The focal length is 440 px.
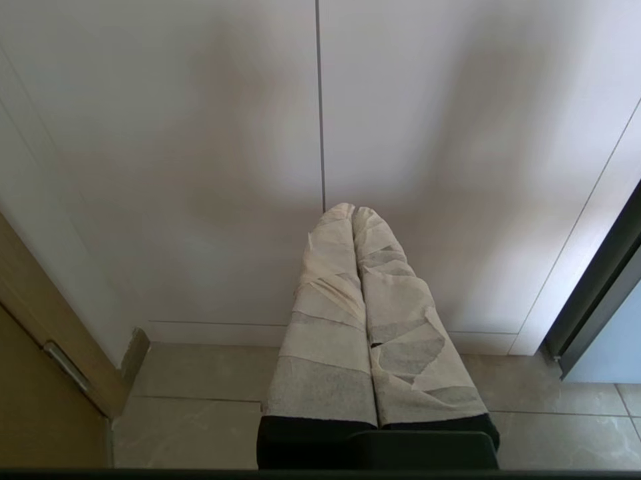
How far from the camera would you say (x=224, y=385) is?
1081 mm

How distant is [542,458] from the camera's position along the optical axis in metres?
0.940

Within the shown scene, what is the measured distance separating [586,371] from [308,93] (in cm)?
91.1

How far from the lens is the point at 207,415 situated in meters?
1.030

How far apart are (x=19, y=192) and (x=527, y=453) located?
112.4cm

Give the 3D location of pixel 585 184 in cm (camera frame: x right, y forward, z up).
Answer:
(44.5, 73.0, 9.3)

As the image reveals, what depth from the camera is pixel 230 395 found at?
3.472ft

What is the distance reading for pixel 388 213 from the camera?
0.784 m

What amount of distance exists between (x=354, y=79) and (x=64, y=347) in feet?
2.322

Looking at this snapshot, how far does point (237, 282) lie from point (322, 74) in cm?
51.8

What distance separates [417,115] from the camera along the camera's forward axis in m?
0.654

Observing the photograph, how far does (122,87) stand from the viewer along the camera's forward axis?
642 mm

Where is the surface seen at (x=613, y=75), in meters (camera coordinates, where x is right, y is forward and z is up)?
(0.403, 0.601, 0.227)

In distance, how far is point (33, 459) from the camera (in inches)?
27.50

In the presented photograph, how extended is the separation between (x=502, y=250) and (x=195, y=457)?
797mm

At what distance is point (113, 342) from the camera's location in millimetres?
1002

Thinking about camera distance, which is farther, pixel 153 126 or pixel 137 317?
pixel 137 317

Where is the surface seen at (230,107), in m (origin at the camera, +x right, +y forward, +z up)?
(-0.136, 0.659, 0.202)

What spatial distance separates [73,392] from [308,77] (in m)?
0.758

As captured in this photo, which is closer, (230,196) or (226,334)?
(230,196)
